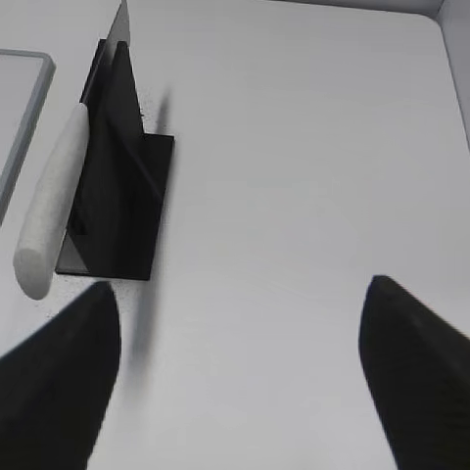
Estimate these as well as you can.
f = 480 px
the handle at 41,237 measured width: 2.1 cm.
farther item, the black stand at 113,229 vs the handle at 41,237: The black stand.
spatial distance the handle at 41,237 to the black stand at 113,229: 12.6 cm.
